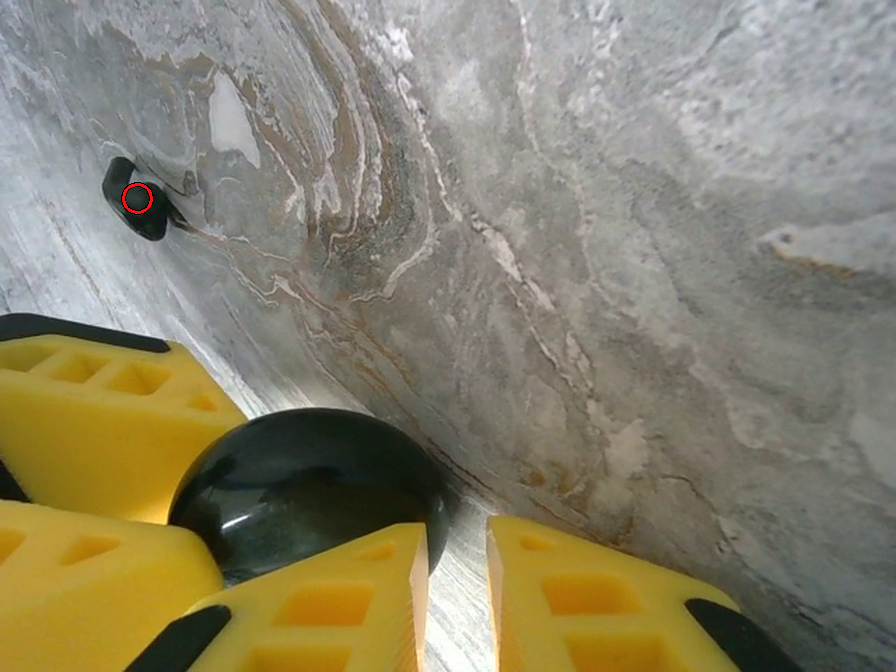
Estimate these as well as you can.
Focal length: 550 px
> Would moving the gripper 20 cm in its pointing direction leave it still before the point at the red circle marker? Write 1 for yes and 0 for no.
0
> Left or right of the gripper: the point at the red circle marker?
left
